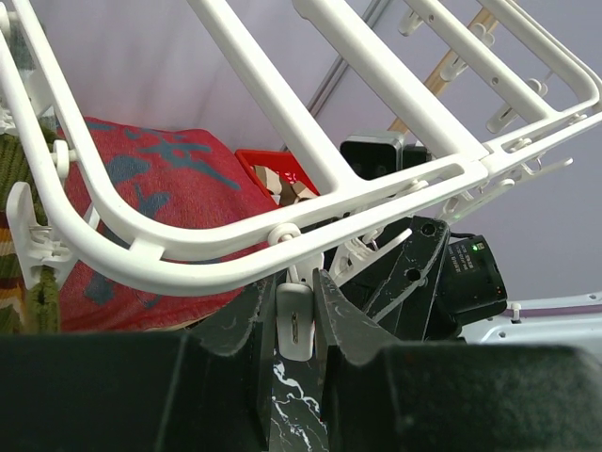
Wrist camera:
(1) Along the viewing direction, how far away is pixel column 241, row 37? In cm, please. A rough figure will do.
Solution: About 18 centimetres
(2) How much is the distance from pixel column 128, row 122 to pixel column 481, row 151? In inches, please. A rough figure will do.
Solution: About 25 inches
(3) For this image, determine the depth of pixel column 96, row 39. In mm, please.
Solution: About 521 millimetres
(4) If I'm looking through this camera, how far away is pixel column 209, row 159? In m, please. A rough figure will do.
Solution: About 0.59 metres
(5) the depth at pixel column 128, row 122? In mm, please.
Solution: About 660 millimetres
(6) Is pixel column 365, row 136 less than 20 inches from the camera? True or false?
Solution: True
